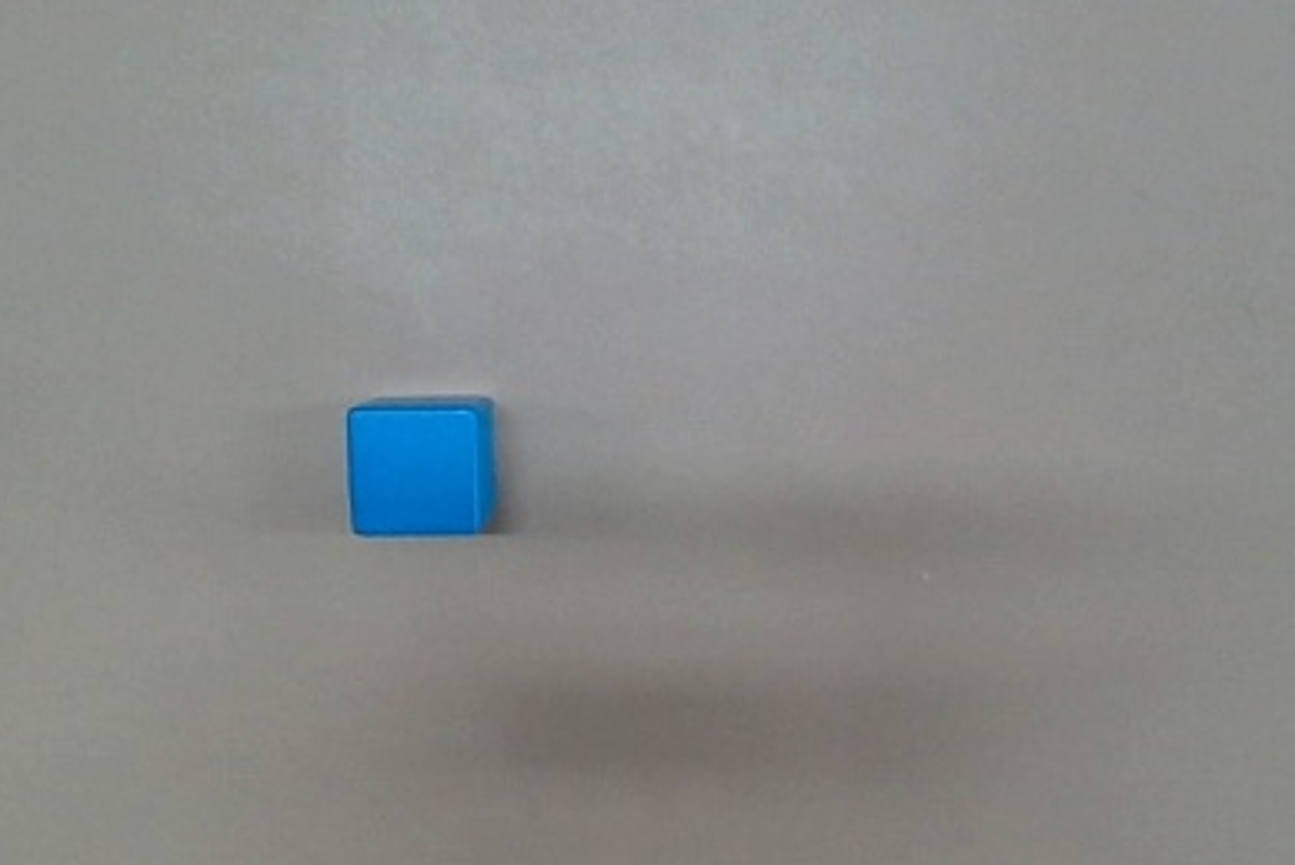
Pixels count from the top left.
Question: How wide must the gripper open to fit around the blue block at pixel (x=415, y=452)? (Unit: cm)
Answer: About 5.5 centimeters across.

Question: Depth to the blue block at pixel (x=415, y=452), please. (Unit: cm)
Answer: Around 49.1 centimeters.

